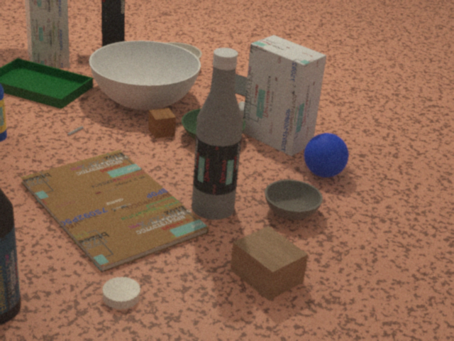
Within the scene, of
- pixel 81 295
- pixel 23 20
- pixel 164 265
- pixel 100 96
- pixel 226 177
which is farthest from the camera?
pixel 23 20

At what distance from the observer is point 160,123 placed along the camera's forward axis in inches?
47.50

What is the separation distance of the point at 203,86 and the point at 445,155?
0.448 metres

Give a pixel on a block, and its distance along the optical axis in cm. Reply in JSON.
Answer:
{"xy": [268, 262], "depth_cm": 89.6}

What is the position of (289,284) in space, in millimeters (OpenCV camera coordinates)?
(75, 137, 918)

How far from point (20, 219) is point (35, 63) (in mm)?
463

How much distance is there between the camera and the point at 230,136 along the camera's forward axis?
38.37 inches

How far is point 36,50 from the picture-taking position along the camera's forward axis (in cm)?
138.2

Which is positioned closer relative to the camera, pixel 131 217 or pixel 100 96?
pixel 131 217

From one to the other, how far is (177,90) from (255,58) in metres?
0.148

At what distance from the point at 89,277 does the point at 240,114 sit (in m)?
0.277

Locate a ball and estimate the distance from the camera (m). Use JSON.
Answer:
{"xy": [326, 155], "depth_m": 1.112}

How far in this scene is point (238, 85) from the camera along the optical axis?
4.617 ft

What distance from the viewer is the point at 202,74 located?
144.0 cm

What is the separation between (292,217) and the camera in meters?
1.029

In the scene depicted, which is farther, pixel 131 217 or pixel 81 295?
pixel 131 217

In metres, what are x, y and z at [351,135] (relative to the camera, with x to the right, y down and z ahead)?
(0.209, -0.059, 1.279)

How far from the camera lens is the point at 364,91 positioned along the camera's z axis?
1.434 meters

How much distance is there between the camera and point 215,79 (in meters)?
0.951
